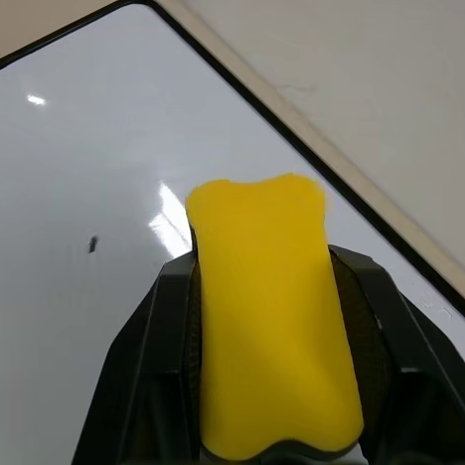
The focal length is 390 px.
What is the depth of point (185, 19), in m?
0.155
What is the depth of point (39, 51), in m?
0.150
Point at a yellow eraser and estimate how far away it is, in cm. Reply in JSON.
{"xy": [279, 383], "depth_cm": 7.2}
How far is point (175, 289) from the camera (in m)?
0.076
